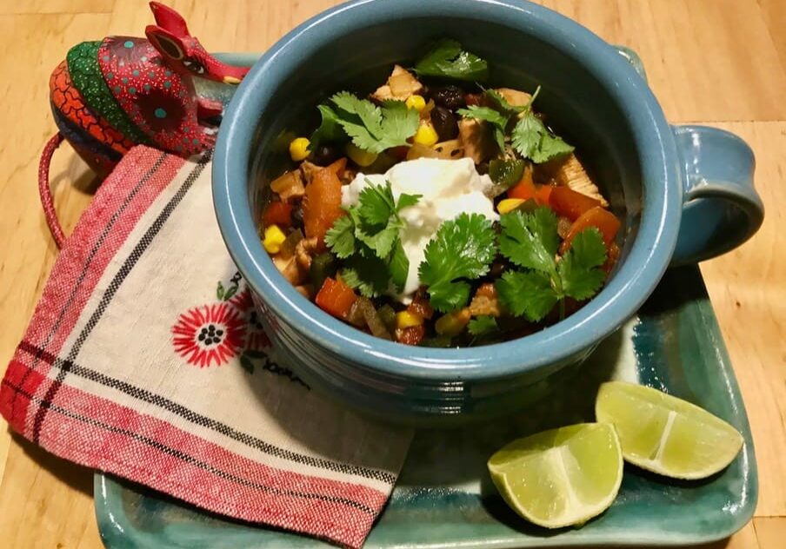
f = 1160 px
Operator: Estimate, in the real 3D scene, the distance from the diced tomato at (322, 204) to the sour cream dollop at (431, 205). (in centimeters)
Robot: About 3.3 centimetres apart.
Operator: Tell me how far into the scene the lime wedge at (666, 432) sits, measured from the camera. (in centimeters)
Robot: The camera is 35.1 centimetres from the lime wedge at (666, 432).
Operator: What's the distance between the chicken chunk at (573, 176) and the chicken chili at (439, 209)? (in centimeters)
Robot: Looks like 4.8 centimetres.
Operator: What's the distance to the chicken chunk at (573, 176) from the camera position? (in centimeters)
Robot: 36.3 centimetres.
Operator: The cilantro sprig at (372, 241) — depth? (in centimeters)
Robot: Roughly 33.3 centimetres.
Operator: Checking: how far is the diced tomato at (322, 204) from my camera right now? (in centimeters)
Robot: I'd estimate 34.9 centimetres.
